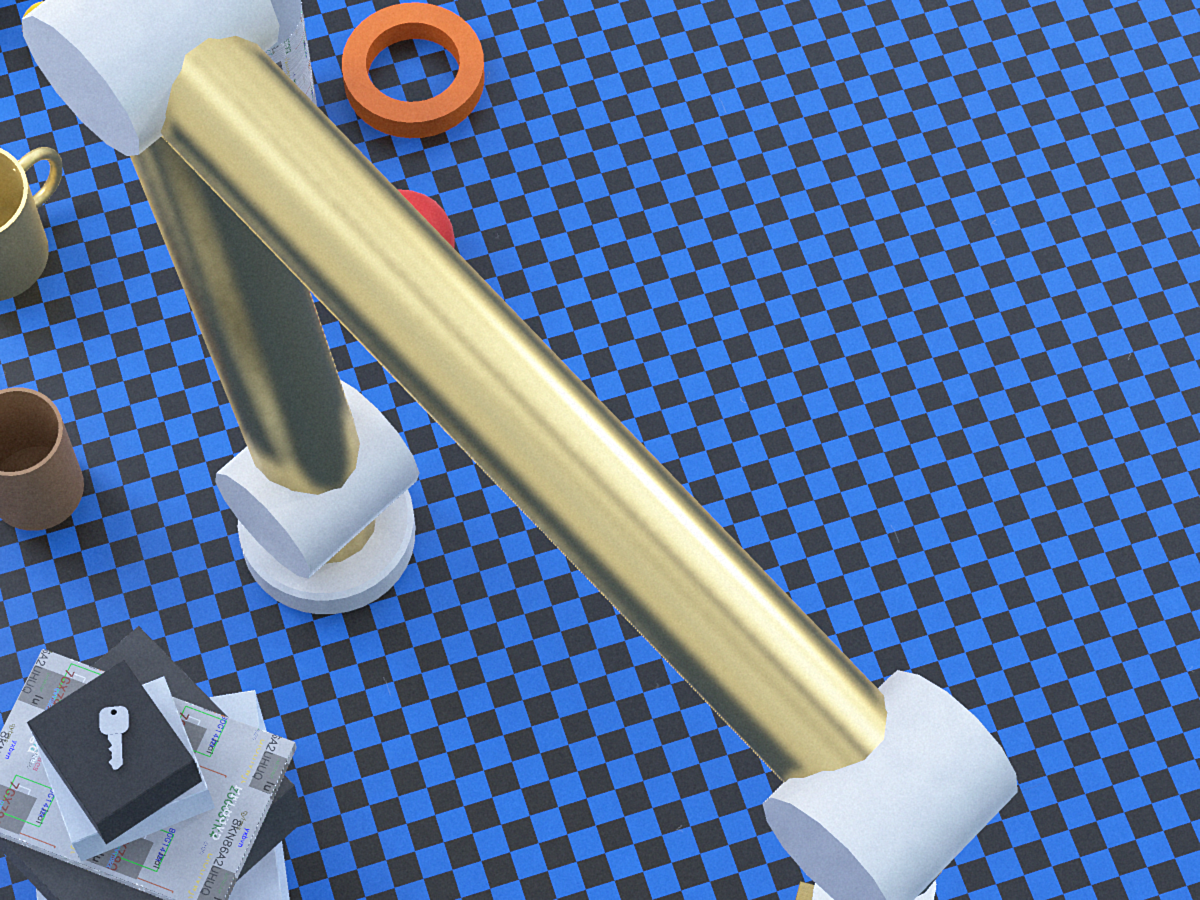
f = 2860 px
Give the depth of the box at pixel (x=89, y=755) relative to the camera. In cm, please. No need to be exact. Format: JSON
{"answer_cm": 180}
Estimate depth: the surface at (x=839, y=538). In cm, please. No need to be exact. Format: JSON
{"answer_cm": 216}
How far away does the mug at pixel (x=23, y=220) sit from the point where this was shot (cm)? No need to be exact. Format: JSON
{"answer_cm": 217}
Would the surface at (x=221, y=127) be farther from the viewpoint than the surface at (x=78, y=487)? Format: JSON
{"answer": false}
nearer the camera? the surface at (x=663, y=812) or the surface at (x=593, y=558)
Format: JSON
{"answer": "surface at (x=593, y=558)"}
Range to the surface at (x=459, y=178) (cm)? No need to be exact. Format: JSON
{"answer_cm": 229}
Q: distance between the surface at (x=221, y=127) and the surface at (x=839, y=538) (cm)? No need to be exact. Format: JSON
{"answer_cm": 72}
